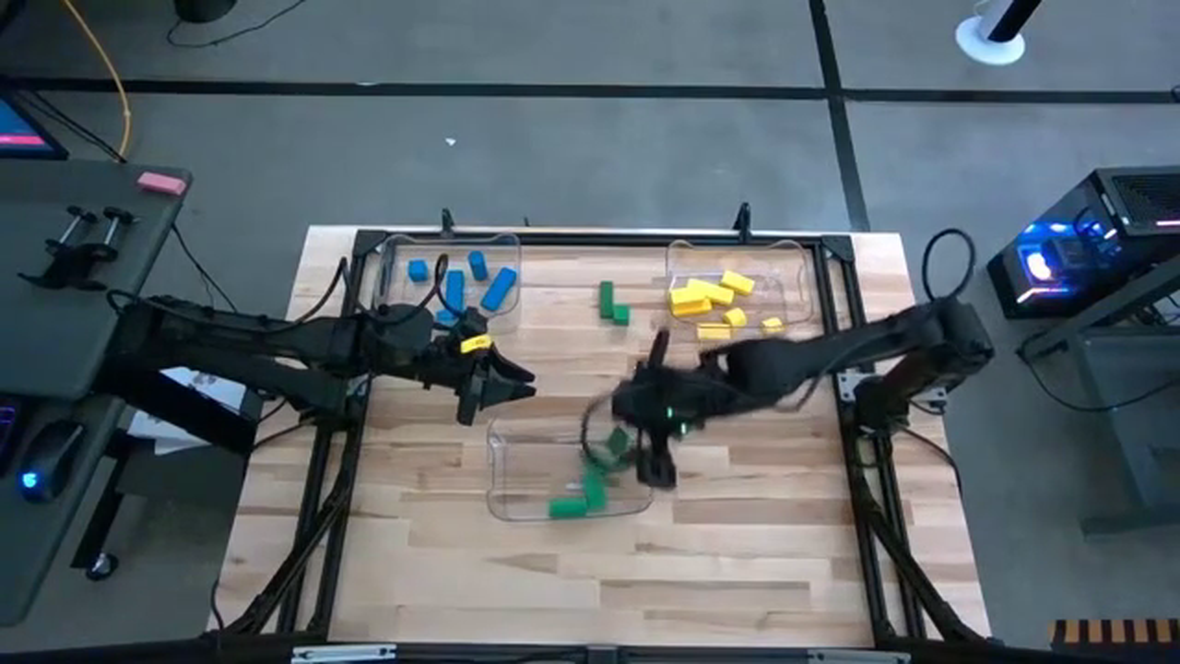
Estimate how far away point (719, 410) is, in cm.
65.2
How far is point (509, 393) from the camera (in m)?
0.788
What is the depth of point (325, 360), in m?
0.720
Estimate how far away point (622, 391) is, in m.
0.729
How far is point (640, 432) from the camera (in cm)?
71.6
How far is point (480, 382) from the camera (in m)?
0.723
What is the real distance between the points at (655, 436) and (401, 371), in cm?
33.8
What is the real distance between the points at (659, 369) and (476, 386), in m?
0.223
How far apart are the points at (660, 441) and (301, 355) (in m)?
0.463
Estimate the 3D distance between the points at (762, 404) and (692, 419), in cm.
9.9
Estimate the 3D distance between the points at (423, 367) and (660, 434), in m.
0.318
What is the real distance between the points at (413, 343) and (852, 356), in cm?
49.4
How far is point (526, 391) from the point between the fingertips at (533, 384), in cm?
2.5
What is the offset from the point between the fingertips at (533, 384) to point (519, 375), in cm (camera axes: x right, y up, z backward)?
-2.2, 1.2, -0.9
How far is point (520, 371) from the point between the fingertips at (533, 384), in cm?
2.7
